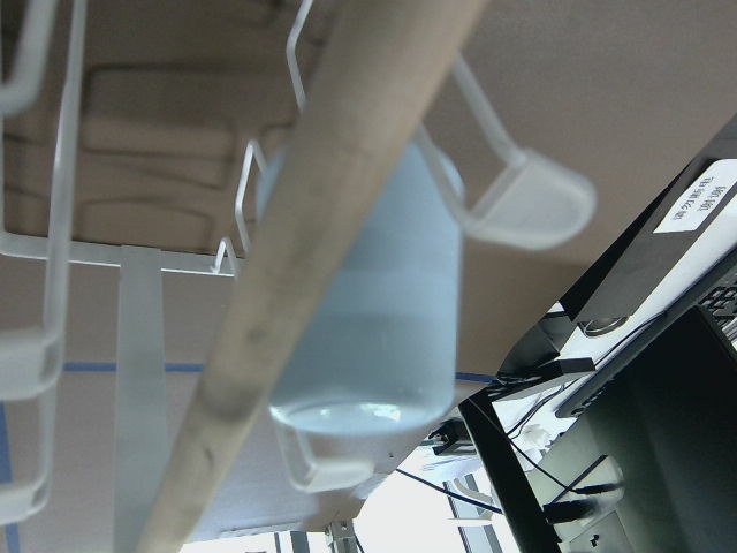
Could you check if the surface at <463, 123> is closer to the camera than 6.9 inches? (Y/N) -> N
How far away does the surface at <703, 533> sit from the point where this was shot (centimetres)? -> Maybe 43.4 centimetres.
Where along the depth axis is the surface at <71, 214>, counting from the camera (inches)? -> The camera is 10.3 inches from the surface at <71, 214>.
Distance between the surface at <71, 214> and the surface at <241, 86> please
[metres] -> 0.108 metres
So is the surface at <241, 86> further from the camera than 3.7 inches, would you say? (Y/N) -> Y
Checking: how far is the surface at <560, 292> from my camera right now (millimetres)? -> Close to 436 millimetres.
